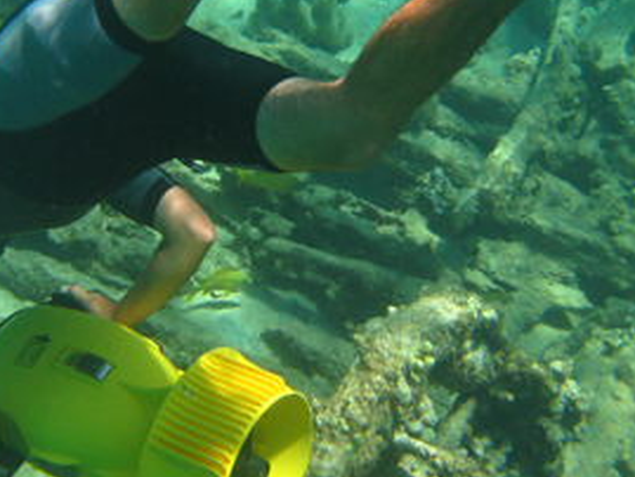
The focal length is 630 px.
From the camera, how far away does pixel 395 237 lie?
4.83 meters

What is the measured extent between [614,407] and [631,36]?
5.02 metres

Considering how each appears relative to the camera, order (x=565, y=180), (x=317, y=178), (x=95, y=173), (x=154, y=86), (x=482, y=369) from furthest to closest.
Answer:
(x=565, y=180), (x=317, y=178), (x=482, y=369), (x=95, y=173), (x=154, y=86)

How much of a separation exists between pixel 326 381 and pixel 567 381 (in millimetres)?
1548

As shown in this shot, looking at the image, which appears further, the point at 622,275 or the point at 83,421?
the point at 622,275

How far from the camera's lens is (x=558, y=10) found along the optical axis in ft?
23.2

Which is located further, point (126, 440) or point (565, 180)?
point (565, 180)

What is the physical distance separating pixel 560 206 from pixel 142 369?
5056mm

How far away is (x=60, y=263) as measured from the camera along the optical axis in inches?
170

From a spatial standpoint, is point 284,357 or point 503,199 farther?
point 503,199

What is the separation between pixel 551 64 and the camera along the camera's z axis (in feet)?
21.6

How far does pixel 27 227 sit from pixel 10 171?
0.54 metres

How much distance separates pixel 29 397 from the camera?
2268 mm

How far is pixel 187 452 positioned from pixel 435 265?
3.19 m

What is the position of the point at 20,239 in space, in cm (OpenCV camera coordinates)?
(-210, 0, 430)

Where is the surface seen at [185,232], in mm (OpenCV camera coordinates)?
(-674, -42, 3135)

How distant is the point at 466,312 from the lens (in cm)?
373

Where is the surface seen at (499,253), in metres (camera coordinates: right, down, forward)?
(1.54, 0.09, 5.61)

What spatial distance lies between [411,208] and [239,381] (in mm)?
3752

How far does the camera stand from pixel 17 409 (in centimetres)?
227

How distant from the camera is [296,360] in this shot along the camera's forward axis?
422 cm

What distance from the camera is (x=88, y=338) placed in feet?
7.86

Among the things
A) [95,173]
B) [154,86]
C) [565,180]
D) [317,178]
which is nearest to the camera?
[154,86]
